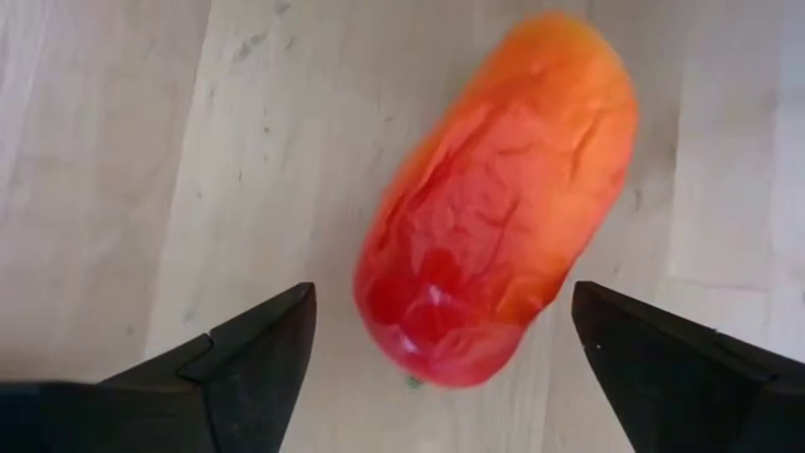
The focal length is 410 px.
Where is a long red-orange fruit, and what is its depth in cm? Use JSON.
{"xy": [497, 208], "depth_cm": 10.0}
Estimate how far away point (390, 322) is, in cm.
10.2
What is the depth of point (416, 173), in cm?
10.5
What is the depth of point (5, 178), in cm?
12.6
